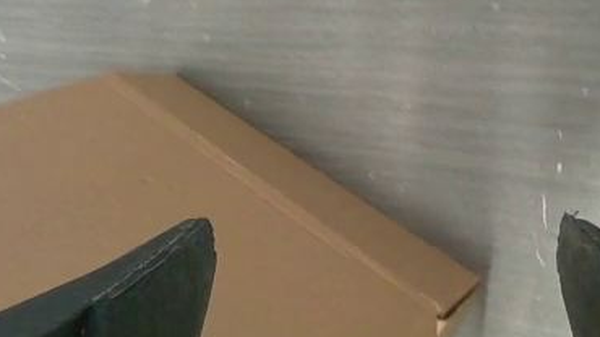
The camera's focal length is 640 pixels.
Prompt: Left or right: where is the cardboard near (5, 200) relative to the jaws?
Response: Going by the photo, left.

Prompt: how far is the cardboard in front of gripper along the direction its pointing
Report lengths in centimetres.
Response: About 8.8 cm.

